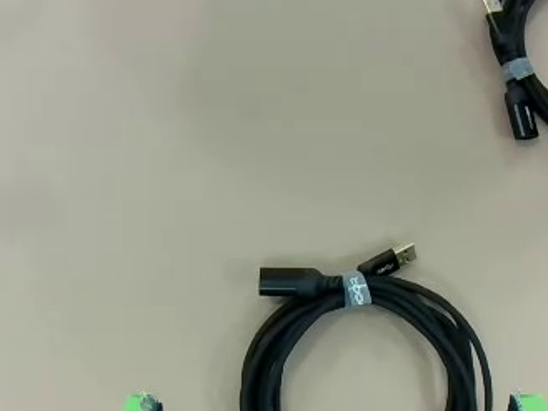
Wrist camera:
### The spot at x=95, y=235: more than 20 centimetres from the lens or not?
yes

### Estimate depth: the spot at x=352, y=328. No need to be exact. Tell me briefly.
About 32 centimetres.

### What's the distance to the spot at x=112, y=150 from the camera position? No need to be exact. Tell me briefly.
It's 34 centimetres away.

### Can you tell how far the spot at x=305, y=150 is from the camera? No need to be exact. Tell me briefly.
Its depth is about 34 centimetres.

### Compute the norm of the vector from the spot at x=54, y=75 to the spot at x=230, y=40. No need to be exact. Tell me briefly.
Around 11 centimetres.

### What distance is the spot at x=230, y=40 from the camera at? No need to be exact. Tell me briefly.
Approximately 35 centimetres.

